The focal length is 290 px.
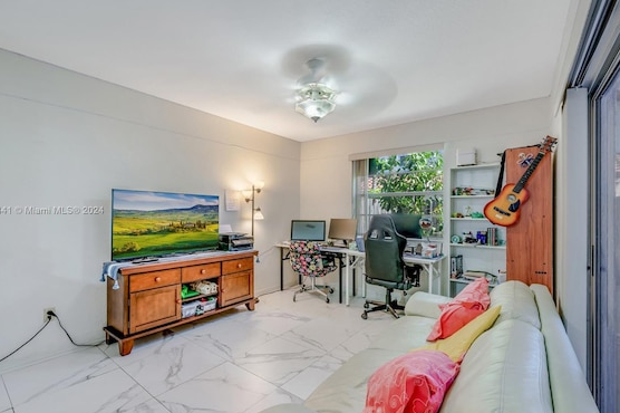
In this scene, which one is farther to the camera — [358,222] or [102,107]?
[358,222]

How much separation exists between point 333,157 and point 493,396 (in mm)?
4267

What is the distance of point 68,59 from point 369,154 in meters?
3.48

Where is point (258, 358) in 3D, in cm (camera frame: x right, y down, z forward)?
(-45, 132, 254)

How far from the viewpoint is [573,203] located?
1.81 m

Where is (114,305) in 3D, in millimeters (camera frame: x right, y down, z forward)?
(-1829, 927, 2790)

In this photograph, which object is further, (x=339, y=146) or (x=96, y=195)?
(x=339, y=146)

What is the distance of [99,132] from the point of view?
290 cm

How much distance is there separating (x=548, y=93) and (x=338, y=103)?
218 centimetres

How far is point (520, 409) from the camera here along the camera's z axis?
2.22 feet

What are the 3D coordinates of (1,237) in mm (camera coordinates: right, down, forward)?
(-2433, 245, 2388)

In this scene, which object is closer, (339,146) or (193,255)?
(193,255)

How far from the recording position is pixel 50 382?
7.23 feet

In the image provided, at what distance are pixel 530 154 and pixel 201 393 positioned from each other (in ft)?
10.4

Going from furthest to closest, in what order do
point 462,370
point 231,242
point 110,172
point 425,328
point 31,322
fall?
point 231,242
point 110,172
point 31,322
point 425,328
point 462,370

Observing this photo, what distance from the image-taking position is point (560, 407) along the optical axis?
2.43 feet

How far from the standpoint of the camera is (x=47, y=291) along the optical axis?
2.58 metres

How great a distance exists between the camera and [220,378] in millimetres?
2243

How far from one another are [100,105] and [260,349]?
9.10 ft

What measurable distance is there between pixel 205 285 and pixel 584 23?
3.53 m

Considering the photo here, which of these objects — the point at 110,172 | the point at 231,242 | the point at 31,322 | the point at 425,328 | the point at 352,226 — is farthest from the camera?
the point at 352,226

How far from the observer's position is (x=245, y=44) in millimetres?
2201

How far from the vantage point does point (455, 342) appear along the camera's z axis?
1.39 metres
